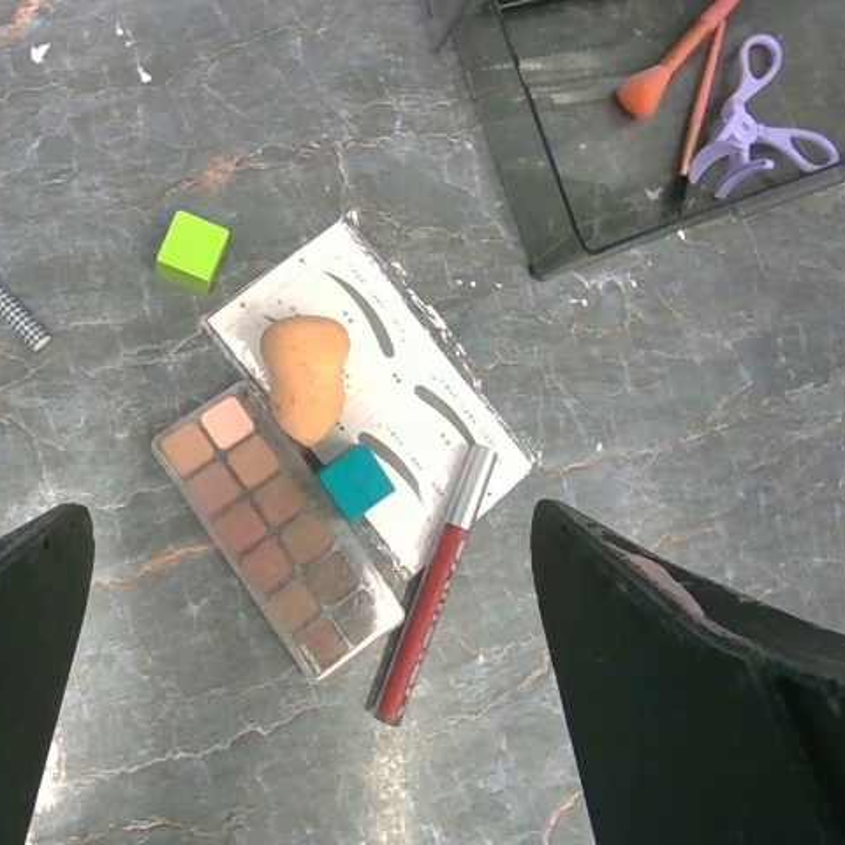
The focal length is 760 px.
[request] Pulling a string tight with the lilac plastic scissors at column 743, row 132 as the anchor and the wider palette at column 231, row 458 as the far end, which way does it stretch in the image, right or left?
[reply] left
[request] Should the camera pan left to bring the wider palette at column 231, row 458 to the centre of the shot?
[reply] yes
[request] If the photo were rotated a quarter turn counterclockwise, would the lilac plastic scissors at column 743, row 132 end up nearer the top or bottom?
[reply] top
